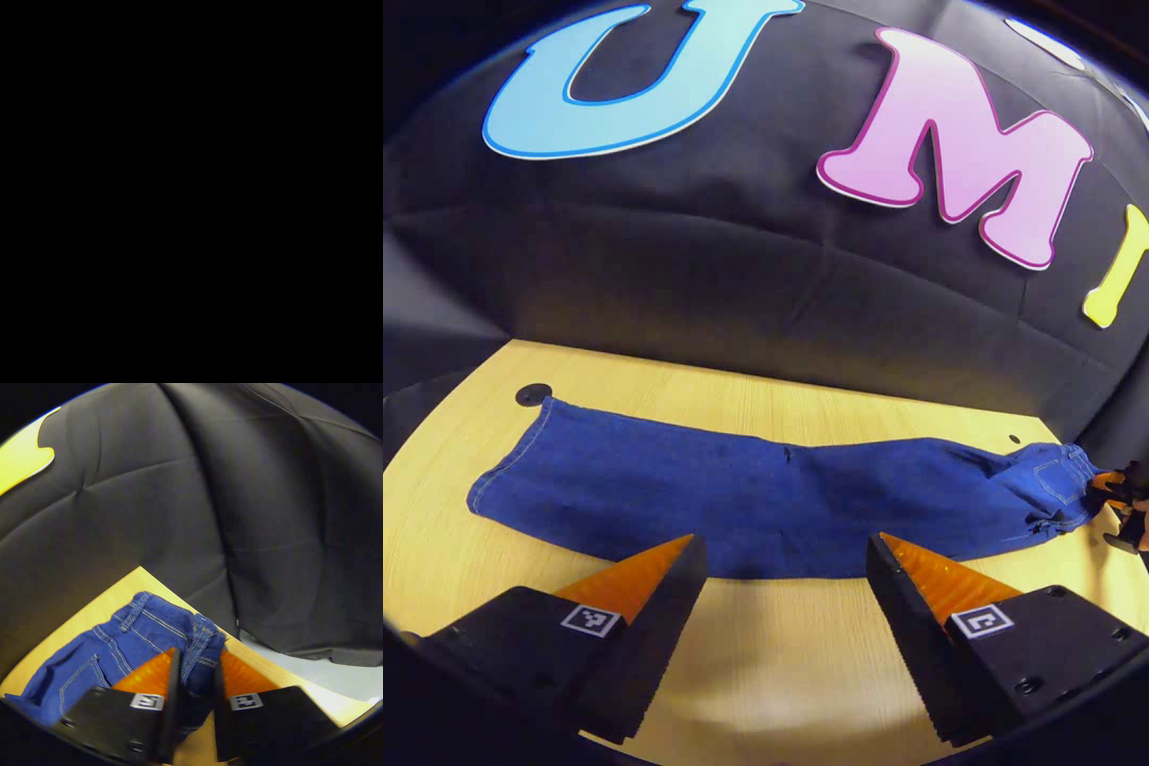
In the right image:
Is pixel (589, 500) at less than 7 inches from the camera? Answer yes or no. no
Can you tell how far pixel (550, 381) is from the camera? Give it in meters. 0.393 meters
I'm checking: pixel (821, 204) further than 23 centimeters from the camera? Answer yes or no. yes
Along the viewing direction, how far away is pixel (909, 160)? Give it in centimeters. 24.7 centimeters
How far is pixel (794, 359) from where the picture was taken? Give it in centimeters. 46.5 centimeters
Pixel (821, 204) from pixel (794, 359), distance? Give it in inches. 9.4 inches
